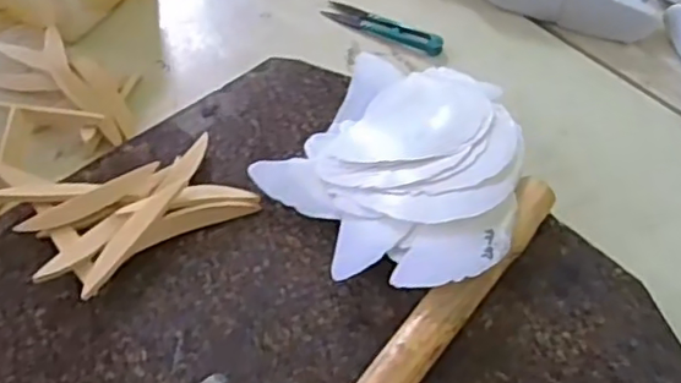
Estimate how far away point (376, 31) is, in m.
0.567
